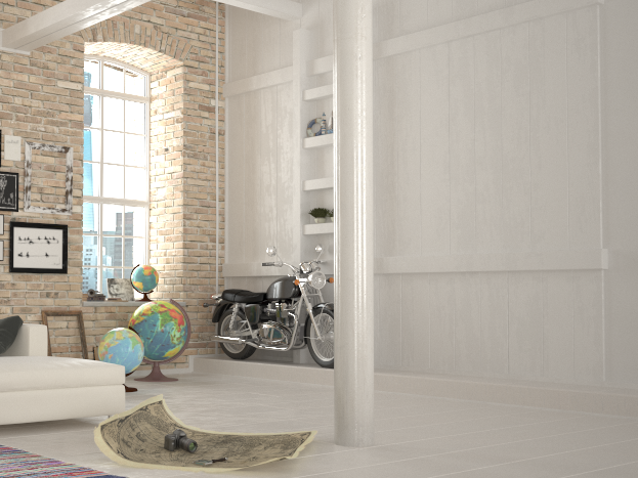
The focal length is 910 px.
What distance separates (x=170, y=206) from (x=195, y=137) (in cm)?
88

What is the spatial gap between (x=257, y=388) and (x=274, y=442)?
11.7ft

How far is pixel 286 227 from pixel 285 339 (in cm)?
142

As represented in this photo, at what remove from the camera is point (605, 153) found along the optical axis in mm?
8326

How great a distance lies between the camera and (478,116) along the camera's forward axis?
9.11m

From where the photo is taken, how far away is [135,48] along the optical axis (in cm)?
1056

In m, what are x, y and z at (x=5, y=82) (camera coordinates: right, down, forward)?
(-3.21, -1.64, 9.11)

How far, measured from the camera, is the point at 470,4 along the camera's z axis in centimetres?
923

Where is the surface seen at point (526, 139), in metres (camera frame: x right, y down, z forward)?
(1.82, -0.89, 8.78)

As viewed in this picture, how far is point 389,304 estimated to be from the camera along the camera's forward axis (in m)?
9.68

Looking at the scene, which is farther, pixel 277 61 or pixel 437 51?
pixel 277 61

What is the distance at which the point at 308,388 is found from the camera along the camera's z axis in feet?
30.2

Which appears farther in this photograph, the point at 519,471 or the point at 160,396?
the point at 160,396

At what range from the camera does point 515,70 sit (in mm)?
8883

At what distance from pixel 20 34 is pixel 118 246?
3061 millimetres

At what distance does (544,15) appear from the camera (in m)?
8.65

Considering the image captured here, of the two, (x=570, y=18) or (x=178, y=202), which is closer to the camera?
(x=570, y=18)

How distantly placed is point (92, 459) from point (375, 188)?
18.4ft

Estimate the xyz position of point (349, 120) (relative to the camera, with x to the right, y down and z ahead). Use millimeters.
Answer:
(177, -725, 5753)

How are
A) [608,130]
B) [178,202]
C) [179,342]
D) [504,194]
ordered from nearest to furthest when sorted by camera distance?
[608,130]
[504,194]
[179,342]
[178,202]

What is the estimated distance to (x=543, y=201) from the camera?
8640 mm

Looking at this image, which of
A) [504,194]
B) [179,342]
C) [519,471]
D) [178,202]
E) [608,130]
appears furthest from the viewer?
[178,202]

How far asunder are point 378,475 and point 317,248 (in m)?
5.56
